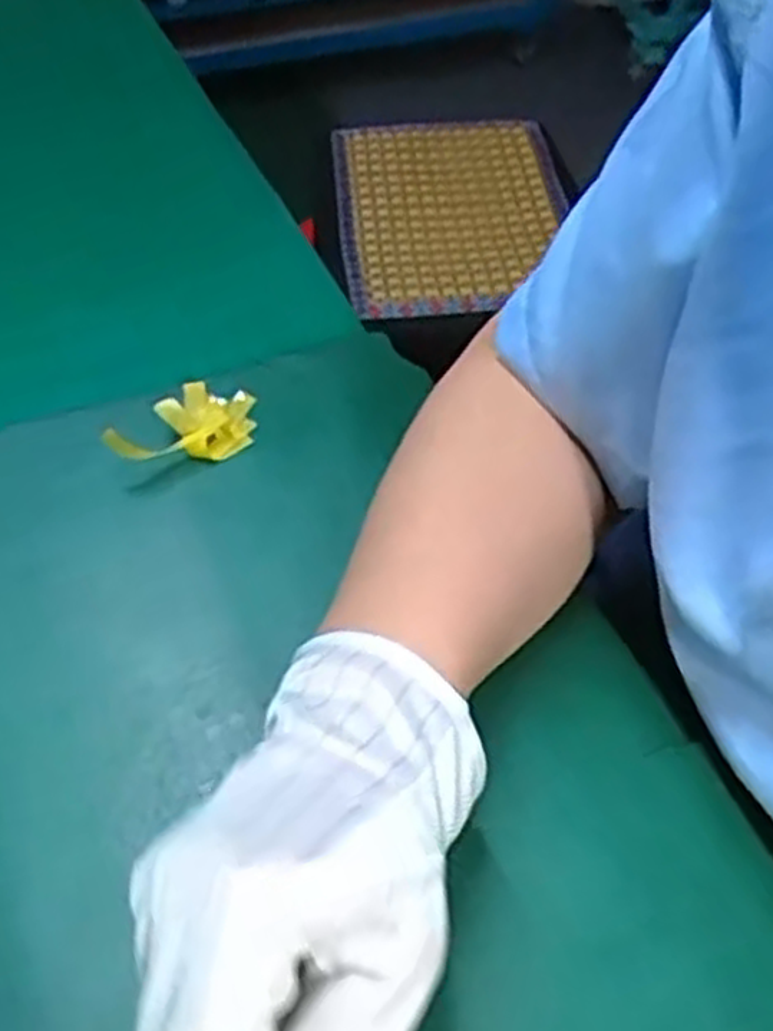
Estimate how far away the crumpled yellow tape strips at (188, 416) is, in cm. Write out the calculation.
Endpoints: (104, 429), (255, 431)
Real span ≈ 7.0 cm
Apparent span = √((255 - 104)² + (431 - 429)²) = 151 px
Focal length ≈ 1020 px
Distance from the camera = focal length · real span / apparent span = 1020 · 7.0 / 151 = 47.3 cm
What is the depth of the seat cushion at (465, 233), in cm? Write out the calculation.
Endpoints: (337, 207), (569, 207)
Real span ≈ 22.4 cm
Apparent span = 569 - 337 = 232 px
Distance from the camera = focal length · real span / apparent span = 1020 · 22.4 / 232 = 98.5 cm
